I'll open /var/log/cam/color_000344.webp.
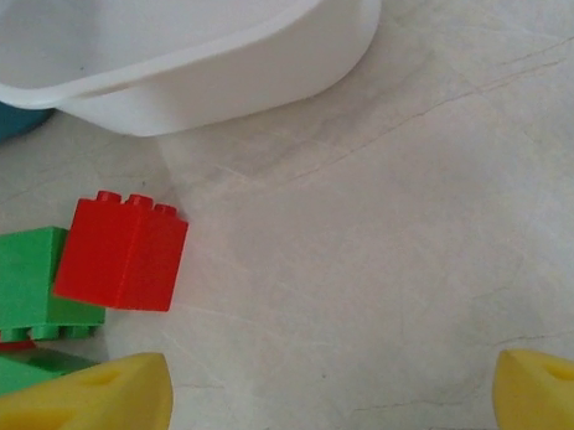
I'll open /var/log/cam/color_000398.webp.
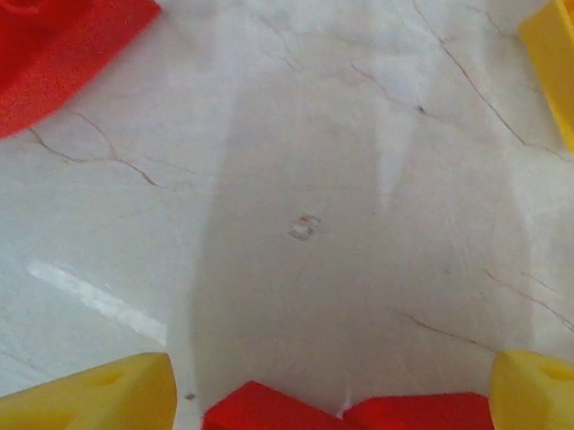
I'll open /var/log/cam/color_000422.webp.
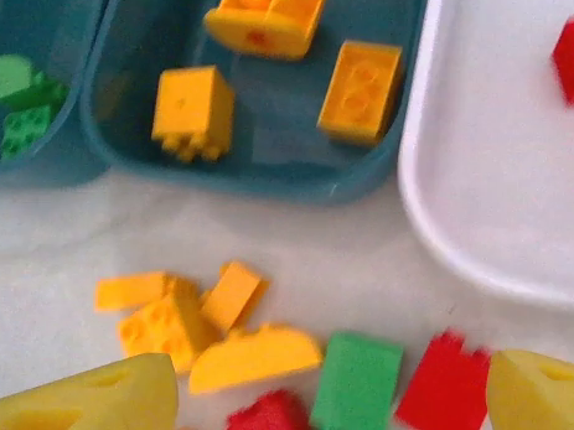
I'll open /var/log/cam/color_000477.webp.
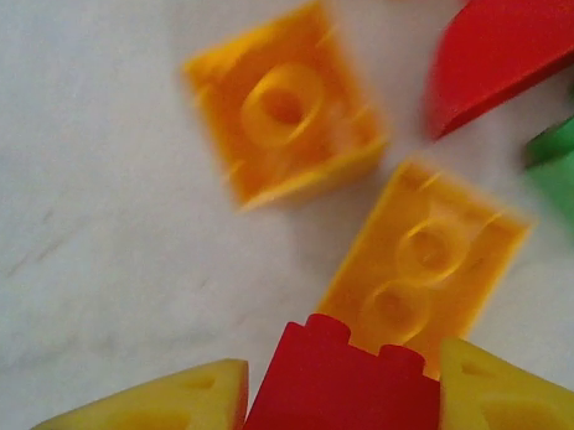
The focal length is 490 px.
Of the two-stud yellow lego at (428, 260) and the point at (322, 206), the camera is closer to the two-stud yellow lego at (428, 260).
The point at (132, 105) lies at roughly 142 millimeters from the camera.
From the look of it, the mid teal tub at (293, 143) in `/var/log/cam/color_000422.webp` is 272 millimeters from the camera.
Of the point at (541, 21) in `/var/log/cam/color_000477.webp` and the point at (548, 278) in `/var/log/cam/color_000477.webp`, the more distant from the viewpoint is the point at (548, 278) in `/var/log/cam/color_000477.webp`.
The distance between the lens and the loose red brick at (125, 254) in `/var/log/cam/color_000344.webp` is 182 millimeters.
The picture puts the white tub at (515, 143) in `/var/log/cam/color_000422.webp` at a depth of 235 millimeters.
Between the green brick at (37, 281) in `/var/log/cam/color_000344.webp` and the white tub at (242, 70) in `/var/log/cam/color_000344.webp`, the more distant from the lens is the green brick.
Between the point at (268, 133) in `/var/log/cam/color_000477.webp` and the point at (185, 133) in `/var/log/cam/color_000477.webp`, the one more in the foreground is the point at (268, 133) in `/var/log/cam/color_000477.webp`.
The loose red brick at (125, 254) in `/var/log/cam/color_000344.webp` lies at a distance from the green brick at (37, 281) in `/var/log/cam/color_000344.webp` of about 41 millimeters.
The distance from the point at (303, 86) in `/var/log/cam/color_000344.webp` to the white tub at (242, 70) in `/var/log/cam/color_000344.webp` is 31 millimeters.
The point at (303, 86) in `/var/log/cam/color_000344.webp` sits 183 millimeters from the camera.
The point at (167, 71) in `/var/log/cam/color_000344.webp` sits 149 millimeters from the camera.
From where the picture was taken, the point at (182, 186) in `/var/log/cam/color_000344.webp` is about 218 millimeters away.
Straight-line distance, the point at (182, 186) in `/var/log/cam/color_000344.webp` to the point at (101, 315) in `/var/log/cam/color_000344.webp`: 65 millimeters.
